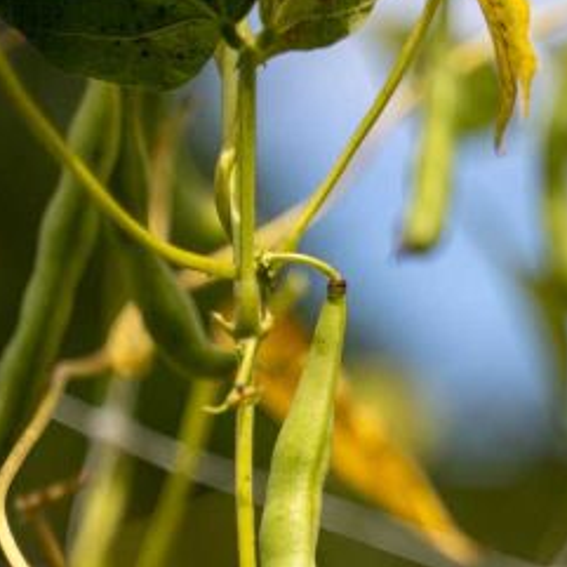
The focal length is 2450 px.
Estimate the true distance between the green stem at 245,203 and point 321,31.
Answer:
roughly 4.4 centimeters
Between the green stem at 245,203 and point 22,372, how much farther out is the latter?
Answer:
Approximately 7.4 centimeters.
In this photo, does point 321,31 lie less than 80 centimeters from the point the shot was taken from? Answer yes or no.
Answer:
Yes
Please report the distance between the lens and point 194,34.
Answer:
I'd say 50.5 centimeters.
